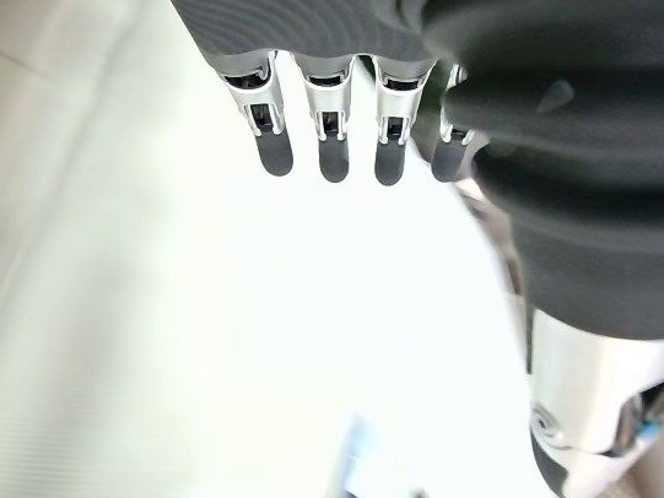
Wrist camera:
<question>In terms of distance to the camera, which is greater: the surface at [266, 85] or the surface at [616, 248]? Reply in plain English.</question>
<answer>The surface at [266, 85] is further.</answer>
<question>Estimate the true distance between the surface at [266, 85] and the surface at [621, 176]. Round it. Reply in plain English.</question>
<answer>Just about 0.11 meters.</answer>
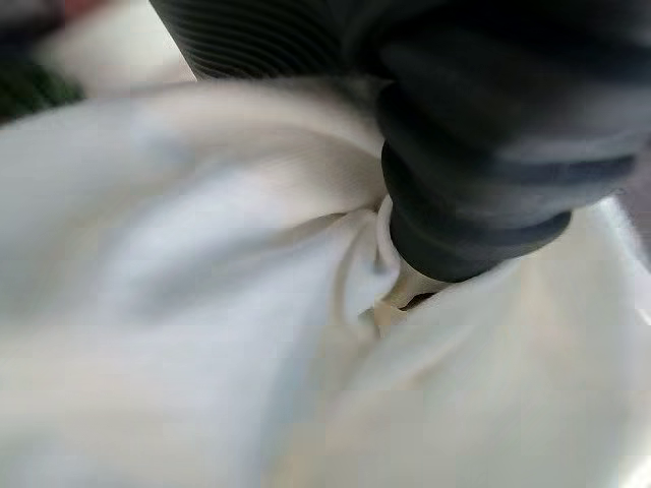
<question>In terms of distance to the camera, which is greater: the surface at [412, 162] or the surface at [35, 142]? Reply in plain English.</question>
<answer>The surface at [35, 142] is further.</answer>
<question>Estimate the true distance between the surface at [35, 142] and the surface at [582, 146]. Round it. Reply in plain English.</question>
<answer>Just about 0.13 meters.</answer>
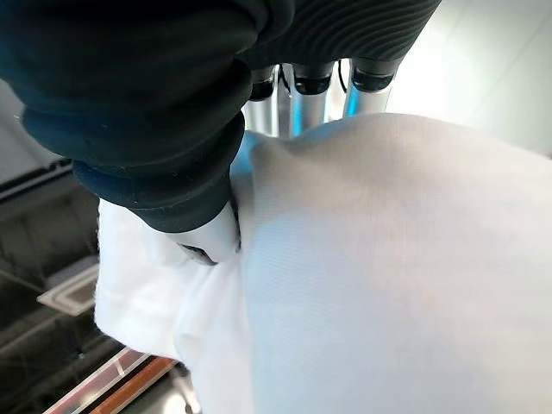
<question>Estimate the true distance between the surface at [272, 30] and the surface at [204, 236]. Round it. Reply in plain English.</question>
<answer>Just about 0.06 meters.</answer>
